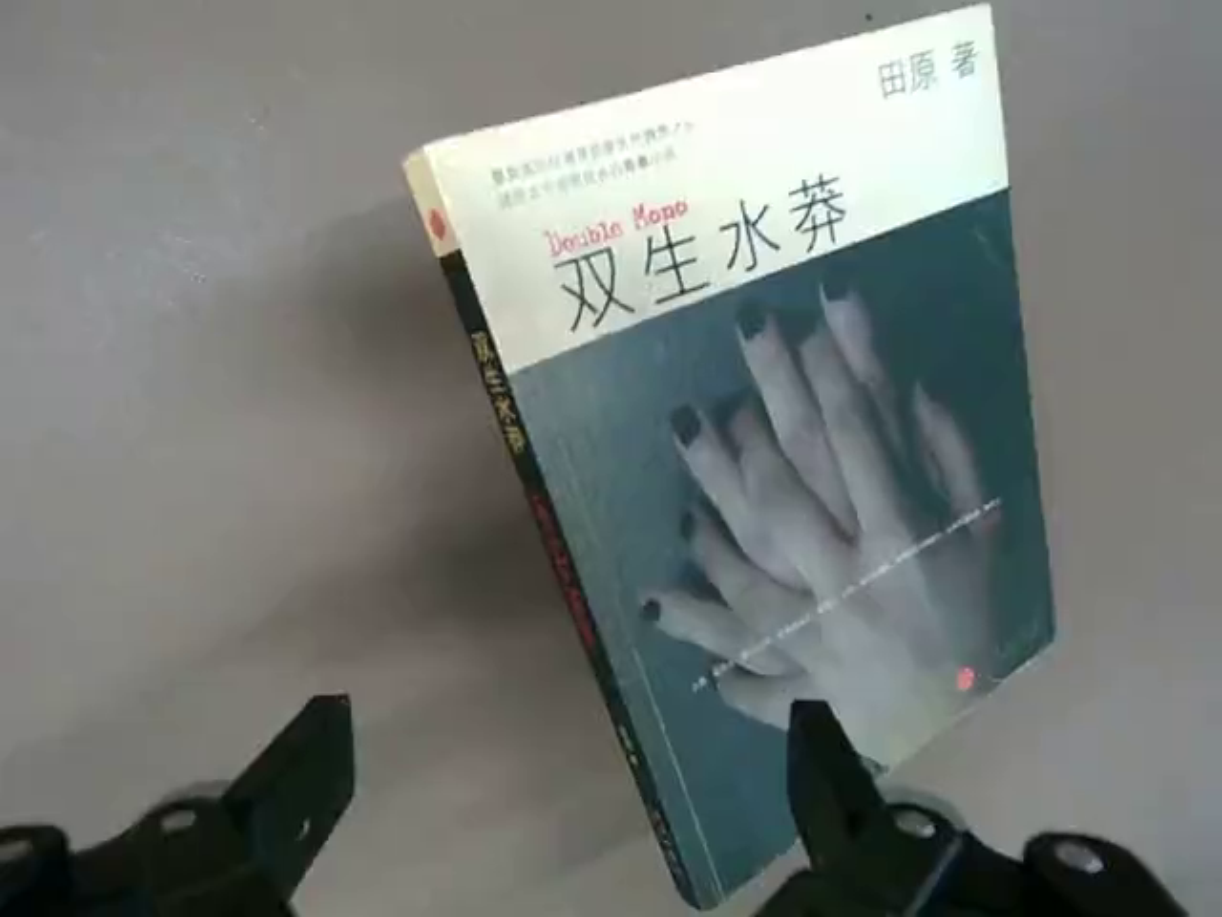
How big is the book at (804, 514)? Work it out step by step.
Real size ≈ 19.9 cm
Edges: (694, 78), (866, 758)
Size in the image = √((866 − 694)² + (758 − 78)²) = 701 px
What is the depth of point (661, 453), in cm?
18.5
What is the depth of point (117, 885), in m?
0.091
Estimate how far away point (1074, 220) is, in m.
0.241
